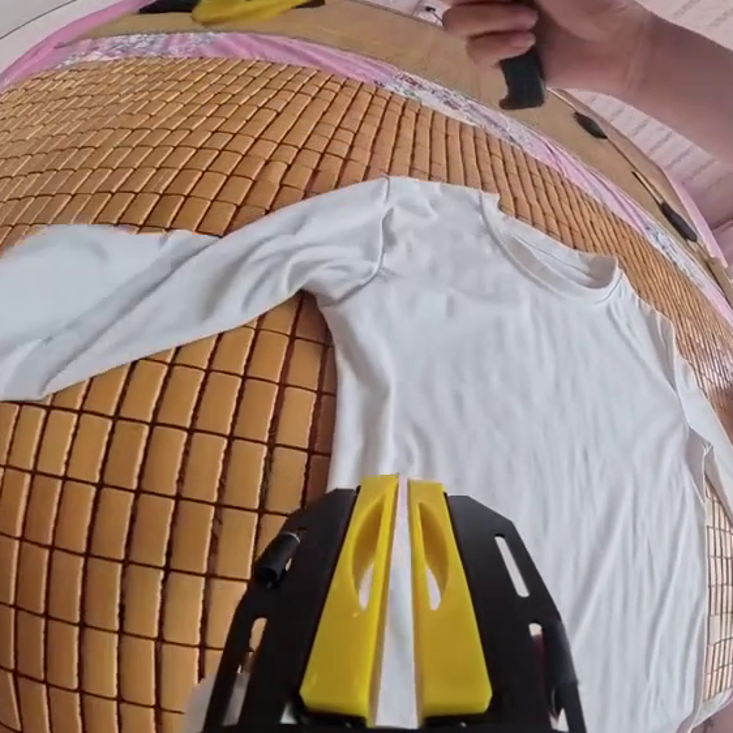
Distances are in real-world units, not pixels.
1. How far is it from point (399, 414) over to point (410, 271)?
Approx. 14.5 centimetres
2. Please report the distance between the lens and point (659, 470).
Approx. 33.8 centimetres
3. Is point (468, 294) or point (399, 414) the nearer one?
Point (399, 414)
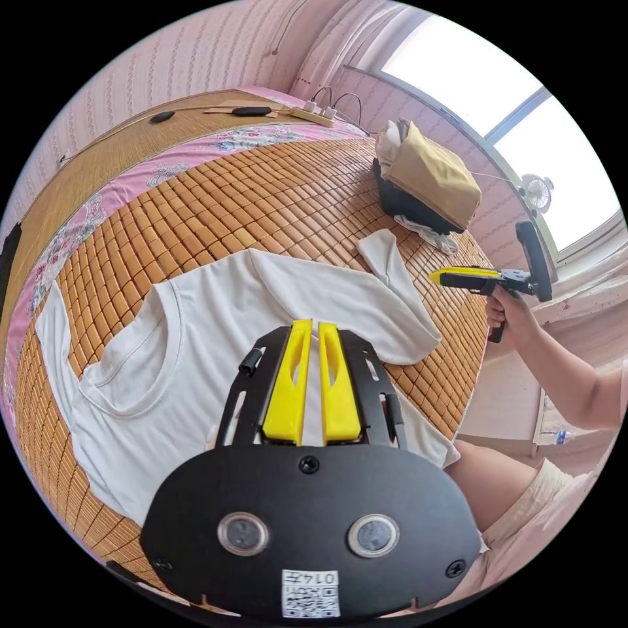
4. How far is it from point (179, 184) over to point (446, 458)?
Approx. 84.5 centimetres
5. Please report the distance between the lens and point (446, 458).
Approx. 28.8 centimetres
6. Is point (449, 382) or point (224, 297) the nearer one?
Point (224, 297)
